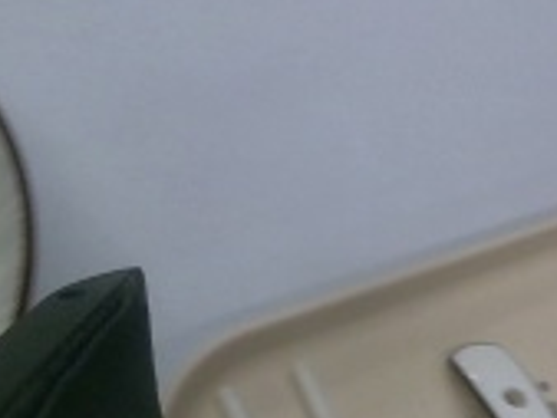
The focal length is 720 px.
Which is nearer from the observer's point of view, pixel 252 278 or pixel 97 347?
pixel 97 347

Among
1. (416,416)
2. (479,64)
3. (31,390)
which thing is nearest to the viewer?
(31,390)

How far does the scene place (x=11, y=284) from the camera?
0.143 metres

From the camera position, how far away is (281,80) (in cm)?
24.1

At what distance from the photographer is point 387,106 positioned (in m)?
0.245

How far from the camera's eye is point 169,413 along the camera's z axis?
14.9 centimetres

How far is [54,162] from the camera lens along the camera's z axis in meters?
0.204

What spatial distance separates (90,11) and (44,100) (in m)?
0.041

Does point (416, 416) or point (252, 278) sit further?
point (252, 278)

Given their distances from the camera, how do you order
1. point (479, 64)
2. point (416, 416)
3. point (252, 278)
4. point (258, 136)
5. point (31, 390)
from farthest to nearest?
point (479, 64) → point (258, 136) → point (252, 278) → point (416, 416) → point (31, 390)

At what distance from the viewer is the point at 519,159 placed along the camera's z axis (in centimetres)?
24.3

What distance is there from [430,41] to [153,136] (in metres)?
0.117

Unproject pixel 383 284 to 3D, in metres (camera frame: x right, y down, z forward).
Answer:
(0.028, 0.020, 0.184)

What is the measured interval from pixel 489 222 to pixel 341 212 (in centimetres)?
4.9

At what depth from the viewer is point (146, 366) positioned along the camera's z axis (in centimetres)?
9.8

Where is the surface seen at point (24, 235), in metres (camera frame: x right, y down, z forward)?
(-0.049, 0.006, 0.147)

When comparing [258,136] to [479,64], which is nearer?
[258,136]

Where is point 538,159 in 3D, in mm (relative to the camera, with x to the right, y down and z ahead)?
(92, -18, 245)

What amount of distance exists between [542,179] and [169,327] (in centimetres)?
13.7

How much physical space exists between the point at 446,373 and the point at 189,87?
0.389 feet

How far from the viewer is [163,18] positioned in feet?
0.813

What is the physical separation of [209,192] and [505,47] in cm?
14.4

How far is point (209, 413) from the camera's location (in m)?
0.161
